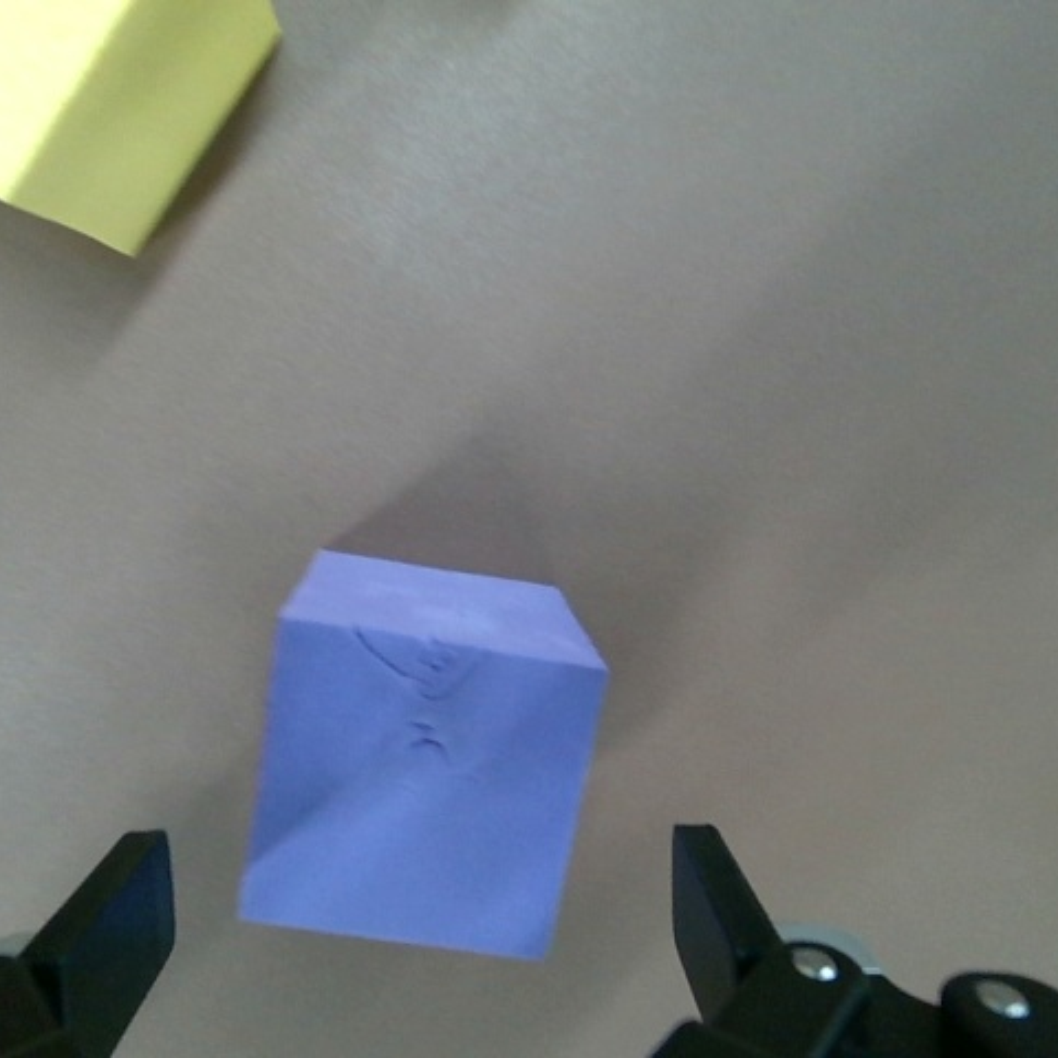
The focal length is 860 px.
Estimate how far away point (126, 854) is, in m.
0.138
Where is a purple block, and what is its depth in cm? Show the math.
Position in the image: (433, 693)
Opposite edges: (267, 733), (586, 778)
Size in pixels = √((586 - 267)² + (778 - 733)²) = 322 px
Actual size ≈ 5.9 cm
Distance from the camera = focal length × actual size / size in pixels = 860 × 5.9 / 322 = 15.8 cm
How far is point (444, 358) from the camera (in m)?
0.200
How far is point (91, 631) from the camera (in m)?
0.206
